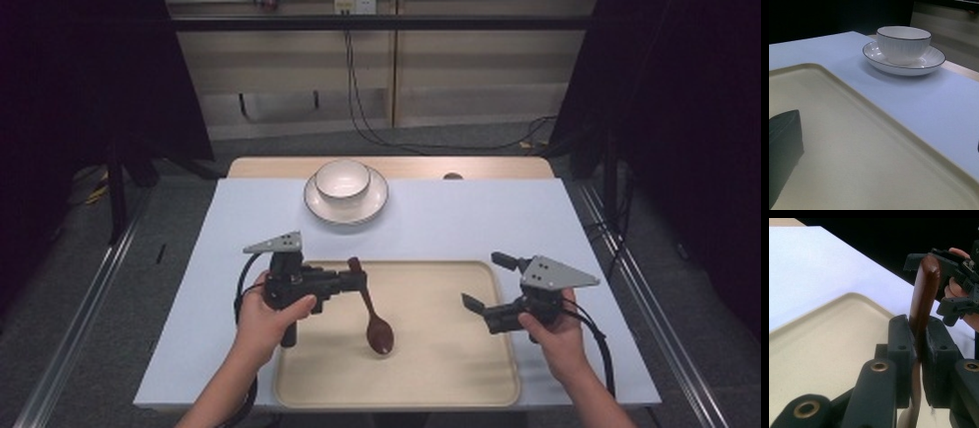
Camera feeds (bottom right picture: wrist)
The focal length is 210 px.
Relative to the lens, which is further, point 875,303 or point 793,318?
point 875,303

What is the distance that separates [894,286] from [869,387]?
461 millimetres

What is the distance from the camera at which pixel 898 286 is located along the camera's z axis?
1.703 feet

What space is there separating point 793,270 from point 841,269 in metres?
0.109

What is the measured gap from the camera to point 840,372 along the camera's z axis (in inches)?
9.75

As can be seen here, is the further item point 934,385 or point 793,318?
point 793,318

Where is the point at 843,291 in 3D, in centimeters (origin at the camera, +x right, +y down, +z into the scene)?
(-5.4, -5.7, 38.9)

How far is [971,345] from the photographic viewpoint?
44.9 centimetres

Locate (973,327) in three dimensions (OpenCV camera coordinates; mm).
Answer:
(180, 9, 372)

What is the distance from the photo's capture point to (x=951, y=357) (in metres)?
0.074

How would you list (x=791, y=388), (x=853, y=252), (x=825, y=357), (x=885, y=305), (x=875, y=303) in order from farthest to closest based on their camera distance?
(x=853, y=252), (x=885, y=305), (x=875, y=303), (x=825, y=357), (x=791, y=388)

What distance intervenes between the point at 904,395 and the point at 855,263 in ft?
1.508

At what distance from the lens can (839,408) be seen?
64 mm

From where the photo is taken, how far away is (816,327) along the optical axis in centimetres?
28.5

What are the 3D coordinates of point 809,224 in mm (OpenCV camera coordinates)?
(-392, -609, 1345)

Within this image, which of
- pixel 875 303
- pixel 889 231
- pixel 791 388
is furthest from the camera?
pixel 889 231

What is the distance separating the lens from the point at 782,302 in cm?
29.8

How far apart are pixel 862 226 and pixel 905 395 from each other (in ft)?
4.200

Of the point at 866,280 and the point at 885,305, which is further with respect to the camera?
the point at 866,280

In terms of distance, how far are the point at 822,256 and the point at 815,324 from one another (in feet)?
0.751

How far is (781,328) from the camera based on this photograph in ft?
0.804

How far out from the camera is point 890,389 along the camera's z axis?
0.061m

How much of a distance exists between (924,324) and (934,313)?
1.347 feet
